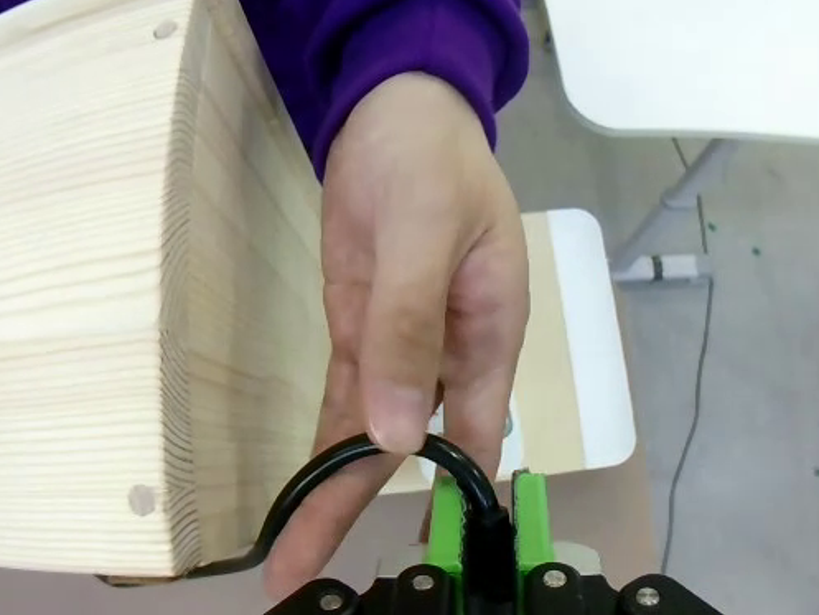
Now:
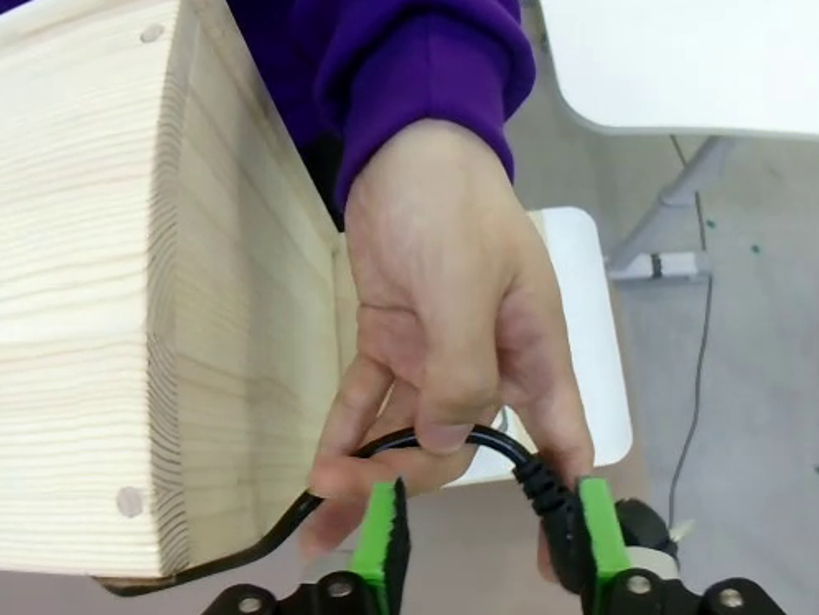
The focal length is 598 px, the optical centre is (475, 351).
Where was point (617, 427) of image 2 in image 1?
[619, 429]
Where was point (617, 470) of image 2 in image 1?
[618, 472]
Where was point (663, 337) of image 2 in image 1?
[663, 338]
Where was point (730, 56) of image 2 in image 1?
[734, 59]
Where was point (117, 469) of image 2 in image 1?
[130, 467]
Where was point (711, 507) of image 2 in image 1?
[710, 508]
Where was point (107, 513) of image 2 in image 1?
[119, 511]
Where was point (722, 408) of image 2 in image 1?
[722, 409]
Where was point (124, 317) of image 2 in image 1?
[136, 314]
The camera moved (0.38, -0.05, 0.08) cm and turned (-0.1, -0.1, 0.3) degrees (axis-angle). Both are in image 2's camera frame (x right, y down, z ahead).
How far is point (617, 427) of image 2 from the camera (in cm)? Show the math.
Same point in image 1: (619, 429)
Lens distortion: small
With the camera's turn undone = (619, 429) rotated by (0.1, 0.1, -0.3) degrees = (620, 427)
Disparity in x = 620 - 617 = 3 px, too small to triangulate
Estimated depth ≈ 43.0 cm
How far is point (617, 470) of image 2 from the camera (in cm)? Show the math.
Same point in image 1: (618, 472)
Lens distortion: small
With the camera's turn undone = (618, 472) rotated by (0.1, 0.1, -0.3) degrees = (620, 470)
Disparity in x = 620 - 617 = 3 px, too small to triangulate
Estimated depth ≈ 47.6 cm
